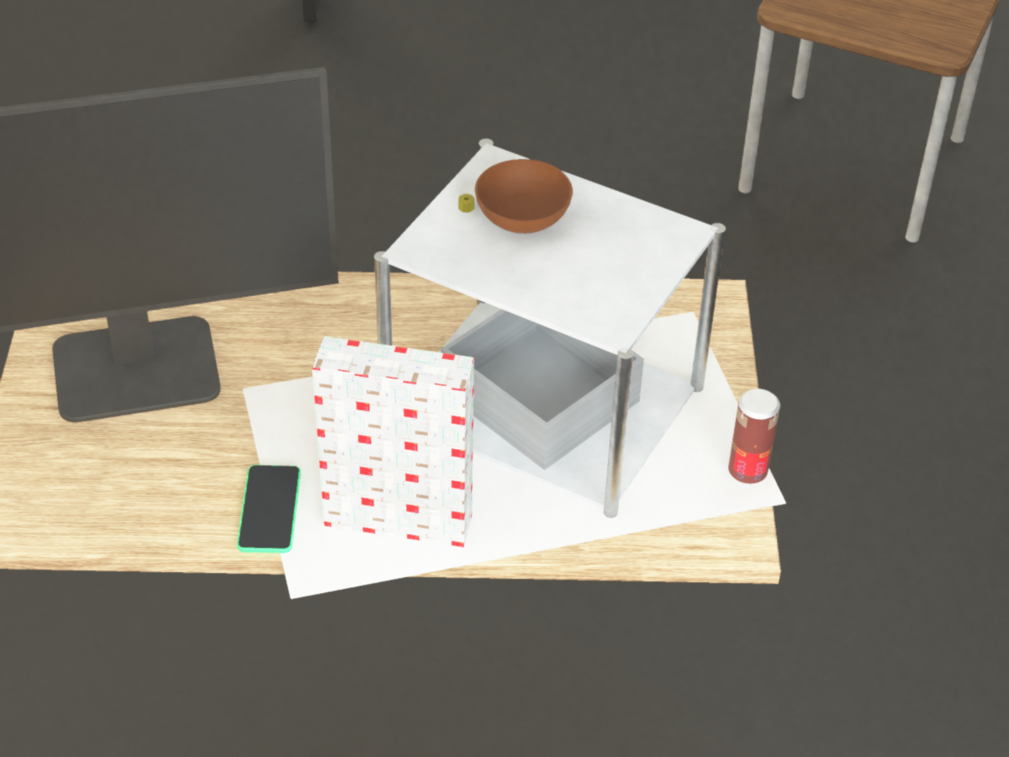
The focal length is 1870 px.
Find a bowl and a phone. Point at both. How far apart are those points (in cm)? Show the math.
Bowl: at (523, 195), depth ≈ 241.7 cm
Phone: at (269, 509), depth ≈ 241.4 cm
Difference across the image ≈ 52.1 cm
Depth difference = 241.7 - 241.4 = 0.3 cm
Total distance = sqrt(difference across the image^2 + depth difference^2) = sqrt(52.1^2 + 0.3^2) = 52.1 cm
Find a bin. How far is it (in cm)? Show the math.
Pixel: (541, 384)
Edges: (493, 314), (585, 440)
Apparent size = sqrt((585 - 493)^2 + (440 - 314)^2) = 156 px
Actual size ≈ 22.1 cm
Distance = focal length * actual size / apparent size = 1870 * 22.1 / 156 = 264.9 cm
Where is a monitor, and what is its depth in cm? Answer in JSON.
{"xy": [160, 225], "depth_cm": 242.4}
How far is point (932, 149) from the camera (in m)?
3.831
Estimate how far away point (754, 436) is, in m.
2.402
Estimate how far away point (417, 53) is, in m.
4.455
